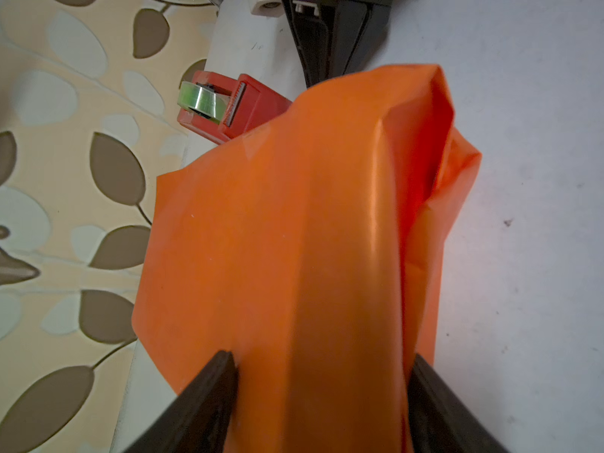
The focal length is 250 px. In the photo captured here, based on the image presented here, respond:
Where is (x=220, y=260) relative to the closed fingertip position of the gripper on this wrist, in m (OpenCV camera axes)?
(-0.048, -0.035, 0.038)

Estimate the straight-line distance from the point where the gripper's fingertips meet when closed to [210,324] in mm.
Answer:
59

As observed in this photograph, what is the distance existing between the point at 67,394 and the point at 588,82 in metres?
0.614

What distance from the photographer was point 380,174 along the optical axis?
7.1cm

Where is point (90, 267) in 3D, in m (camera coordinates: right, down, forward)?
(-0.326, 0.060, 0.417)

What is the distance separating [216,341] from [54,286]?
0.418 m

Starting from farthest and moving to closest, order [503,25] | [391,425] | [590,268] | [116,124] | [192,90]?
[116,124]
[192,90]
[503,25]
[590,268]
[391,425]

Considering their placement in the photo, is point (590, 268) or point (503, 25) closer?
point (590, 268)

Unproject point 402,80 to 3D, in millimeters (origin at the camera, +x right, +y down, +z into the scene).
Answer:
(31, -42, 76)

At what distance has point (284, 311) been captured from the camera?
85 mm

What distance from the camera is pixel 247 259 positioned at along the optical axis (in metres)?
0.114

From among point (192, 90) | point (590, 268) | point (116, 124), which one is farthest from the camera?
point (116, 124)

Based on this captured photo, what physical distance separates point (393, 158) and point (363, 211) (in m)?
0.018

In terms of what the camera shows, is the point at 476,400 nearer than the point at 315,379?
No

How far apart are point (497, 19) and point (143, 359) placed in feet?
1.689

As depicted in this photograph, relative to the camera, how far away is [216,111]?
0.237 meters

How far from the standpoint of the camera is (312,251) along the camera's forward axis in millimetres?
82

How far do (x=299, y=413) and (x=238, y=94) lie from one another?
19.2 centimetres

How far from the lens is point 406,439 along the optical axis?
6.6cm

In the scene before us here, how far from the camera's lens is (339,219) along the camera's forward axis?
0.254 feet

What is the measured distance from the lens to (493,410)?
98 mm

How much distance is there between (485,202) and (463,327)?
0.057 metres

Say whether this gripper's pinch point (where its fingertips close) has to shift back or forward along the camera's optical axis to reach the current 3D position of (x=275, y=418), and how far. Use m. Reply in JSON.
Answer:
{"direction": "back", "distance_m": 0.017}

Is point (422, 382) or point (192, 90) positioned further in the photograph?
point (192, 90)

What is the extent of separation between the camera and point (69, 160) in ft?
1.343

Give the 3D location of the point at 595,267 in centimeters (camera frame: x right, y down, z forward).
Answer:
(11.0, 1.4, 8.5)

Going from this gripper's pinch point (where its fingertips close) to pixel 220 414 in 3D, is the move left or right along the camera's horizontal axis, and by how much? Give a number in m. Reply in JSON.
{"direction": "left", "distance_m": 0.033}
